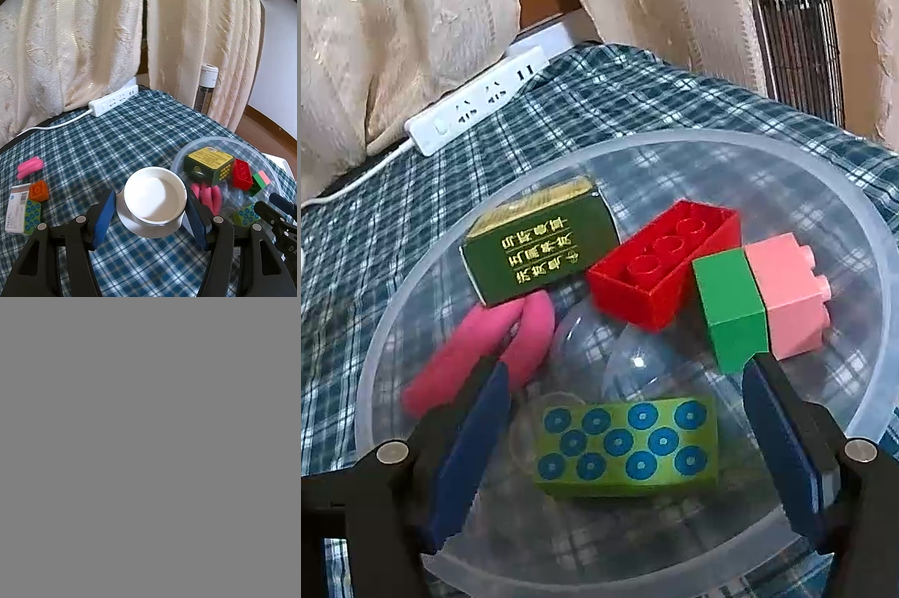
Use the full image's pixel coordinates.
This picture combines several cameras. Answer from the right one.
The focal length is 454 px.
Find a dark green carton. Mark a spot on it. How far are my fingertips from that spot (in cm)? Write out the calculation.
Where the fingertips would meet: at (634, 367), depth ≈ 12.9 cm
Dark green carton: at (544, 253), depth ≈ 18.7 cm
Ahead = object depth − fingertip depth = 18.7 − 12.9 = 5.8 cm
Right of the fingertips ≈ -3.7 cm
Down from the fingertips ≈ -3.2 cm
Distance = √(ahead² + right² + down²) = √(5.8² + (-3.7)² + (-3.2)²) = 7.6 cm
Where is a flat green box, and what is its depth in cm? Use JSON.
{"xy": [628, 447], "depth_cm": 13.2}
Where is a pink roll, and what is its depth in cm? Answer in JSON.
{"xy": [461, 354], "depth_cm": 18.1}
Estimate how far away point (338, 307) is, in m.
0.289
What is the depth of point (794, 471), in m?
0.074
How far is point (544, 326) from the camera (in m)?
0.191
